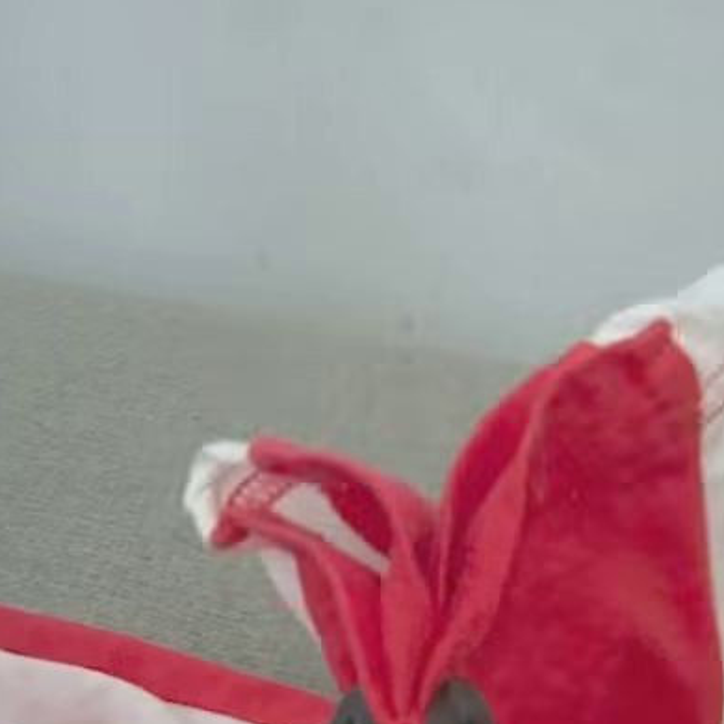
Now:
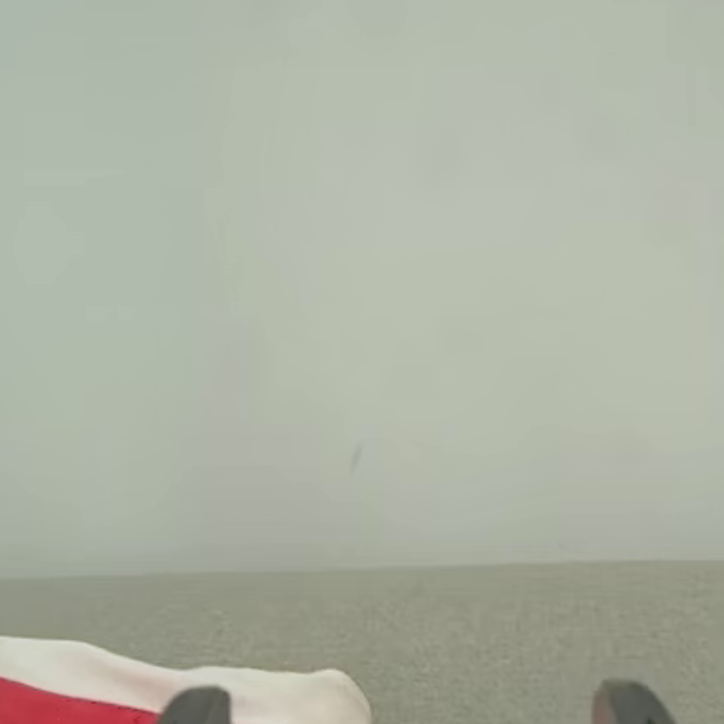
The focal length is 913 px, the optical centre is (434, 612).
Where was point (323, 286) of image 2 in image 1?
out of view
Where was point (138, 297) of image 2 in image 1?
out of view
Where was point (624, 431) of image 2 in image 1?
out of view
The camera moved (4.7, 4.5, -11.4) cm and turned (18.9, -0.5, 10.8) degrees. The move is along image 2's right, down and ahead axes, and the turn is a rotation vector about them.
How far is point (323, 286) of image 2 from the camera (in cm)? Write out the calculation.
In image 1: out of view, so can't triangulate
Depth by eye ≈ 55.0 cm
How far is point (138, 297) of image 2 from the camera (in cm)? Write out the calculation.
In image 1: out of view, so can't triangulate
Depth by eye ≈ 56.6 cm
